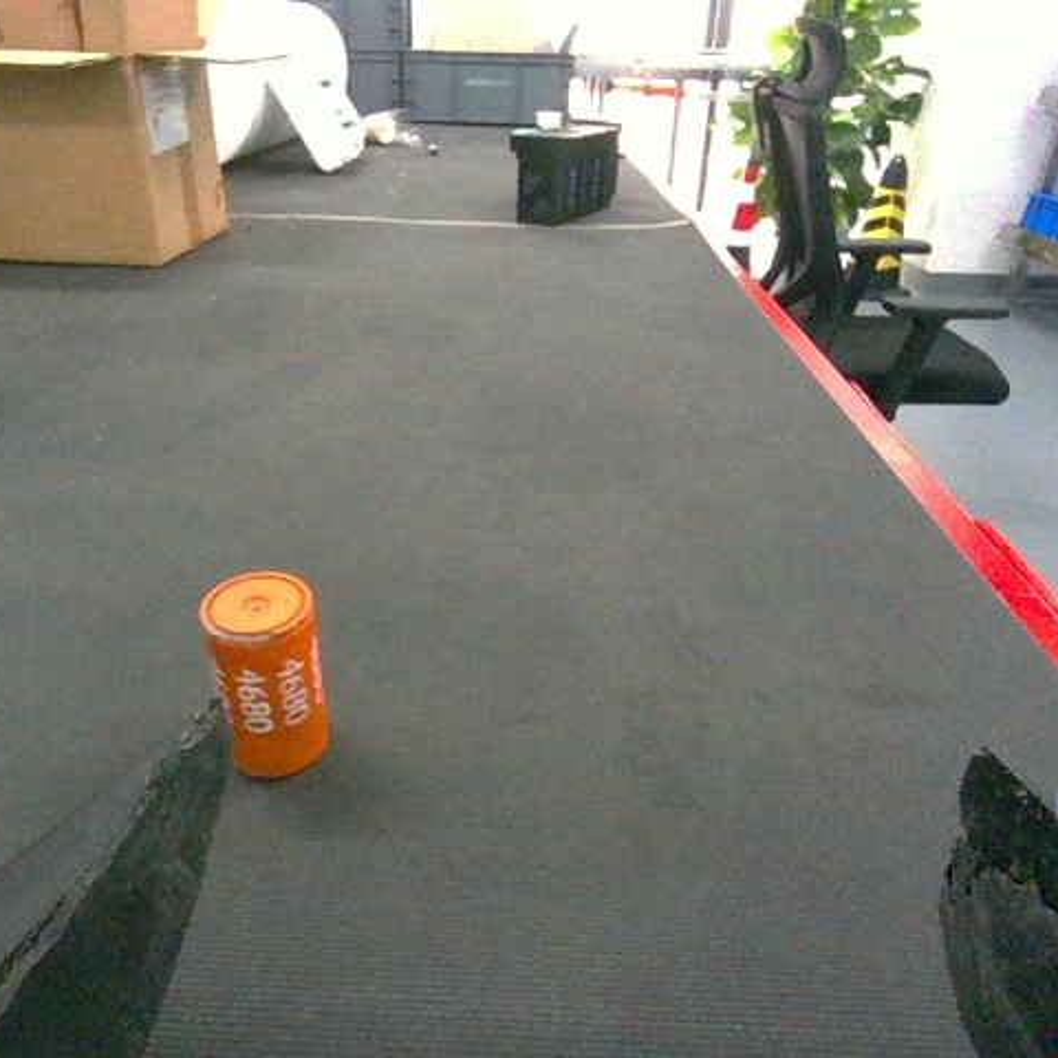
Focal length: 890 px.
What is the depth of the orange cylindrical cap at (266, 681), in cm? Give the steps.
True span ≈ 8.8 cm
Endpoints: (252, 575), (279, 776)
Span in the image = √((279 − 252)² + (776 − 575)²) = 203 px
Depth = focal length × true span / span in the image = 890 × 8.8 / 203 = 38.6 cm
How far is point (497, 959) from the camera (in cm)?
31.7
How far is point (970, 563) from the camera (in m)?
0.559
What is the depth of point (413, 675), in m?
0.448
